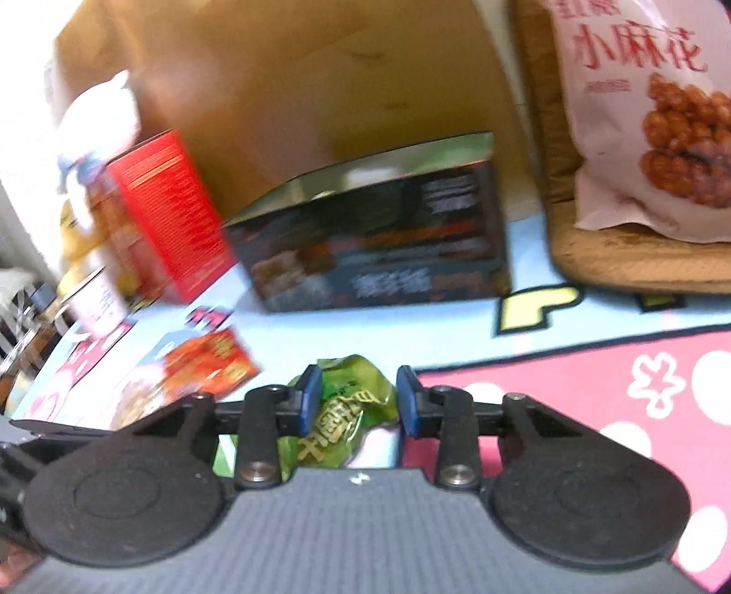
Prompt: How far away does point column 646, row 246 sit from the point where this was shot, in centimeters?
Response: Approximately 15.5 cm

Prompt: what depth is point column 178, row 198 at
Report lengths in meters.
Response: Approximately 0.352 m

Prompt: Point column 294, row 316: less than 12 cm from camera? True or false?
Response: False

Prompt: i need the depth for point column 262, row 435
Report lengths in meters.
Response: Approximately 0.070 m

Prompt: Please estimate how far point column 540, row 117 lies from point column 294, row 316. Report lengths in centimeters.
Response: Approximately 26.8 cm

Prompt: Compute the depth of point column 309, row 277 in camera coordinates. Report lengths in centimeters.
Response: Approximately 24.4 cm

